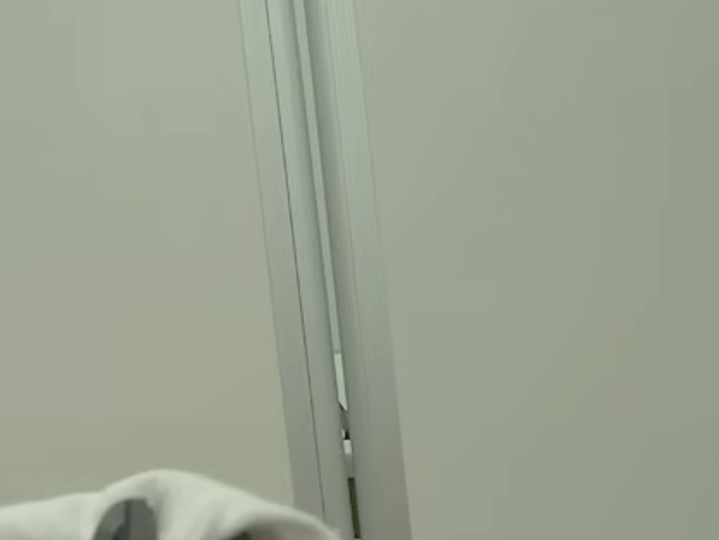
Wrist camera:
Input: How far is the surface at column 362, row 271 located from the surface at column 216, row 62? A rough figure will do. Tell me briefly.
Output: roughly 16 centimeters
Input: The surface at column 561, row 245 and the surface at column 638, row 511: distance? A rough figure will do. Tell me briefly.
Output: Somewhere around 16 centimeters.
Input: does the surface at column 362, row 271 exceed 100 centimeters in distance from the camera
Output: No.
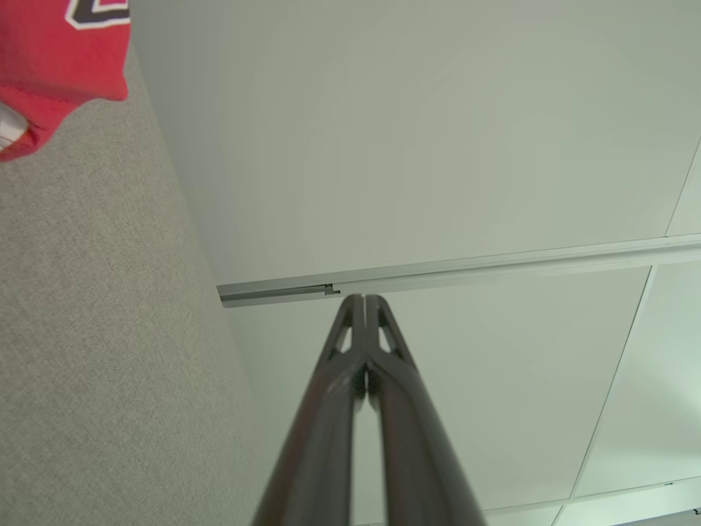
Input: How far is the surface at column 318, row 52 located from the surface at column 25, row 284? A rough figure will do. Tell me briefly.
Output: roughly 55 centimeters
Input: The surface at column 237, row 65 and the surface at column 189, row 296: distance? A rough figure will do. Tell me briefly.
Output: Somewhere around 42 centimeters.
Input: does the surface at column 25, row 284 exceed 9 centimeters in distance from the camera
Output: Yes.
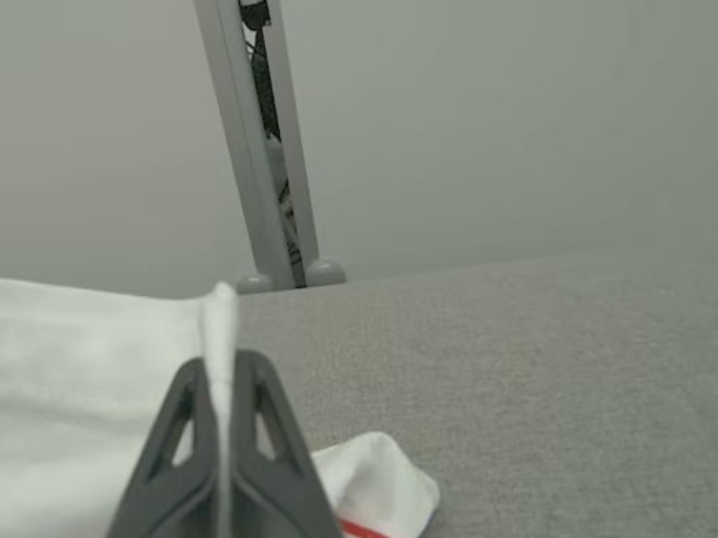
Input: How far is the surface at column 522, row 470 located from the surface at column 711, row 220? A rough figure will do. Tell me briefly.
Output: roughly 53 centimeters
Input: The surface at column 419, row 483 and the surface at column 471, row 420: distance? A rough figure will do. Tell me briefly.
Output: Somewhere around 6 centimeters.
Input: does the surface at column 162, row 282 exceed 100 centimeters in distance from the camera
Output: No.
